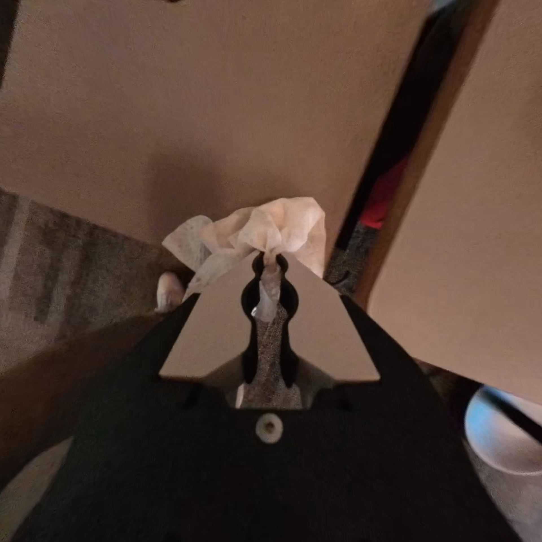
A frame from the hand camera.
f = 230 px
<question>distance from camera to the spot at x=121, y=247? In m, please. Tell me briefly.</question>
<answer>The z-distance from the camera to the spot at x=121, y=247 is 0.936 m.</answer>
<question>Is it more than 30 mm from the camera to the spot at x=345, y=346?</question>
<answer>yes</answer>
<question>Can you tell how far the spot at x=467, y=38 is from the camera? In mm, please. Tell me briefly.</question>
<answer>From the lens, the spot at x=467, y=38 is about 128 mm away.</answer>
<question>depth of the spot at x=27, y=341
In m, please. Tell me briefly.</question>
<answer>From where the picture was taken, the spot at x=27, y=341 is about 1.014 m away.</answer>
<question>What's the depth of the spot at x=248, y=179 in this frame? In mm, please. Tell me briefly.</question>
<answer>The distance between the lens and the spot at x=248, y=179 is 160 mm.</answer>
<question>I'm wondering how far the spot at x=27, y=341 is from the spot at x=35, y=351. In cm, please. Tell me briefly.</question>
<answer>Measured point to point, the spot at x=35, y=351 and the spot at x=27, y=341 are 5.7 cm apart.</answer>
